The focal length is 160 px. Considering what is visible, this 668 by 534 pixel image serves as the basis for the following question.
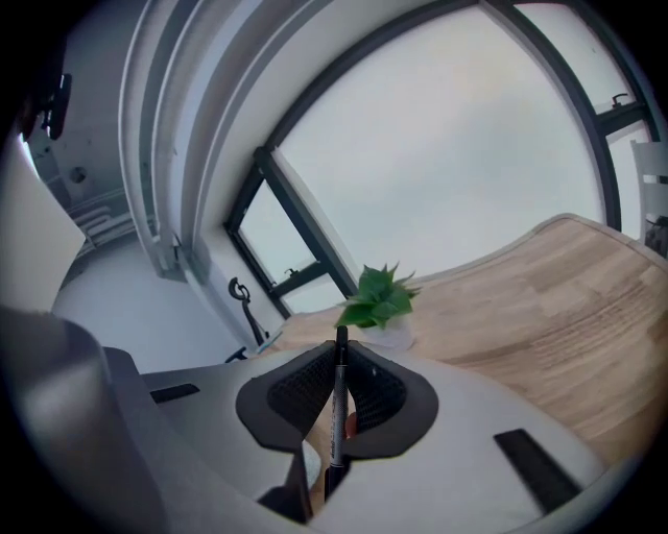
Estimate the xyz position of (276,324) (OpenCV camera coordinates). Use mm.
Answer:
(-642, 600, 1459)

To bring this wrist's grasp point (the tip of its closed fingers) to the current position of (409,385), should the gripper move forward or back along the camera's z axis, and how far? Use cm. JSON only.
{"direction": "back", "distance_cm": 5.2}

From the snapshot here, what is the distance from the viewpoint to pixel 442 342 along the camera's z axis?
239 mm

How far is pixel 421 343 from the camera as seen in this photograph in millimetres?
268

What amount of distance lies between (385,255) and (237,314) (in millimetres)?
1788

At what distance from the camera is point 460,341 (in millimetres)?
214

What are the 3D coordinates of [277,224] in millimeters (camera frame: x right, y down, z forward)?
(-486, -311, 1145)

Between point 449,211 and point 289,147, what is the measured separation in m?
0.99

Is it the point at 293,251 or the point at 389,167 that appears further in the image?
the point at 293,251

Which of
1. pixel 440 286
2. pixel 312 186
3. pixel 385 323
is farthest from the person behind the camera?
pixel 312 186

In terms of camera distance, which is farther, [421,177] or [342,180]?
[342,180]

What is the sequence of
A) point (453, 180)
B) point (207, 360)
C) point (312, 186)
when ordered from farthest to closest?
point (207, 360) → point (312, 186) → point (453, 180)

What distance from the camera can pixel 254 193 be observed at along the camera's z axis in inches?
42.24

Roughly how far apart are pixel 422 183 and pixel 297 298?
1313mm

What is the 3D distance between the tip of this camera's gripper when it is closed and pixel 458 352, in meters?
0.24

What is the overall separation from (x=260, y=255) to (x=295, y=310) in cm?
65.8

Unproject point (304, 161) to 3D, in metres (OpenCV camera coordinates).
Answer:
(-0.218, -0.632, 0.843)

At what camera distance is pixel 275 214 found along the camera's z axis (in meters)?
1.10

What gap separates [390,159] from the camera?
64.9 cm

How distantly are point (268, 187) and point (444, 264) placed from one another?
48.28 inches

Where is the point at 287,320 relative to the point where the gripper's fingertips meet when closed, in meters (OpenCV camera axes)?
(-0.331, 0.304, 0.845)

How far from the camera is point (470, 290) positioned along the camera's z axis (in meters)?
0.29

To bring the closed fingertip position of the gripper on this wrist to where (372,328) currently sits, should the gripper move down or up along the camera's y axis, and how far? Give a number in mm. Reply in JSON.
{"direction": "down", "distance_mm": 53}

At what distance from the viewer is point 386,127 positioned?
1.919ft

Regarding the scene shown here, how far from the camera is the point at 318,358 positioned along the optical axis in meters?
0.09

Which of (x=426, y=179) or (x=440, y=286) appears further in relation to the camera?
(x=426, y=179)

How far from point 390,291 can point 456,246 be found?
25.97 inches
